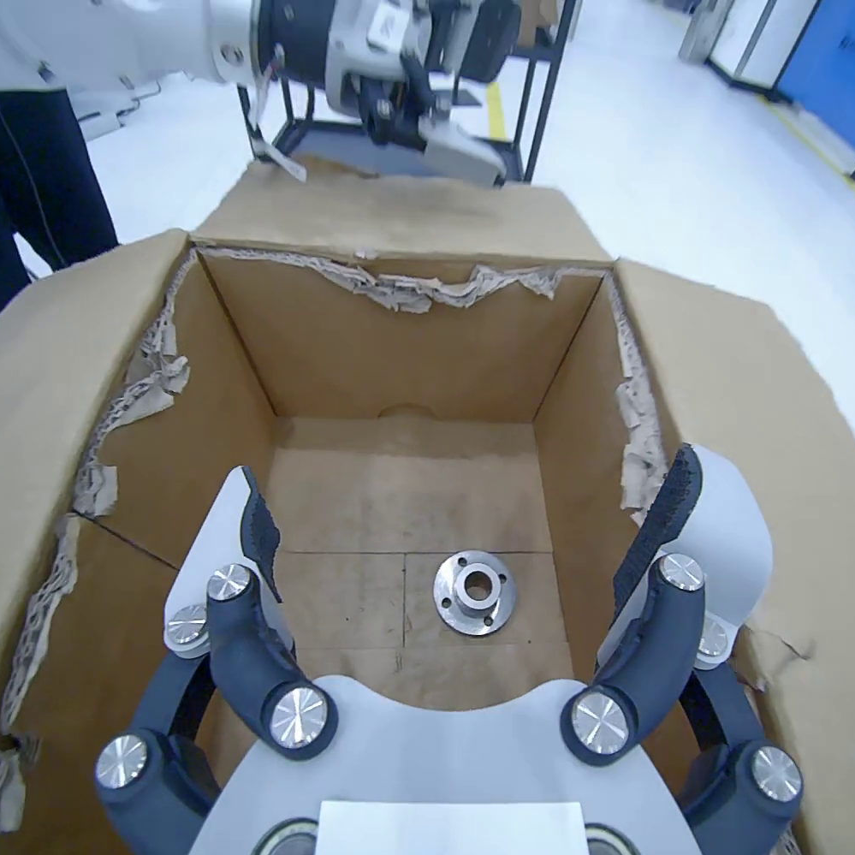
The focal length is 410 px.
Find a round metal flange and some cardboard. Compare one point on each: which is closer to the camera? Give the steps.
Round metal flange: pixel (473, 584), depth ≈ 28.2 cm
Cardboard: pixel (400, 441), depth ≈ 33.2 cm
Compare the depths: 28.2 < 33.2
Answer: round metal flange
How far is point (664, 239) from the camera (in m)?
1.773
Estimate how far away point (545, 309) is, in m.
0.257
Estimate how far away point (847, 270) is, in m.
1.824
